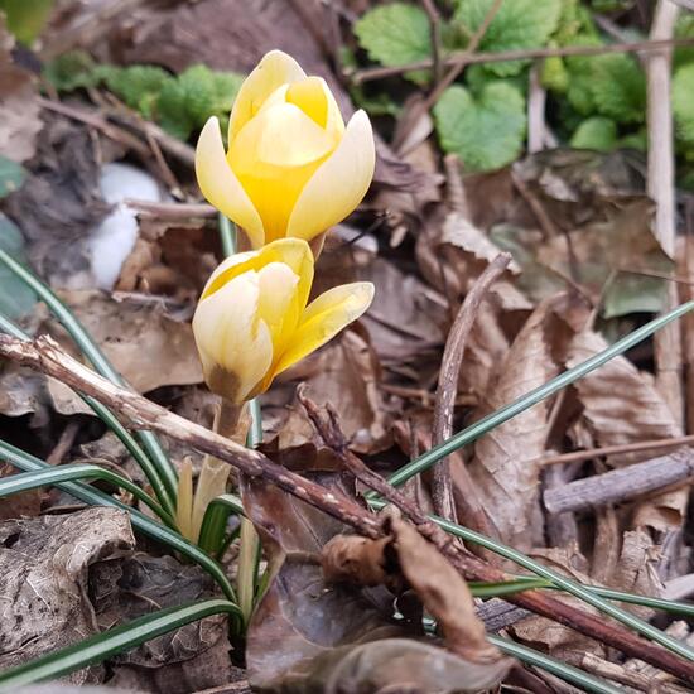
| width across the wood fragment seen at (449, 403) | 0.4cm |
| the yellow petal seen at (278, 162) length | 2.5cm |
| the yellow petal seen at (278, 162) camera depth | 23.0cm |
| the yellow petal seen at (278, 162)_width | 1.6cm |
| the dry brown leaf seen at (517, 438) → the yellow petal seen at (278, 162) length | 12.1cm |
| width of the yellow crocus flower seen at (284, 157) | 3.3cm |
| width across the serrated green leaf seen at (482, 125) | 2.8cm |
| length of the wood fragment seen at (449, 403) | 6.2cm |
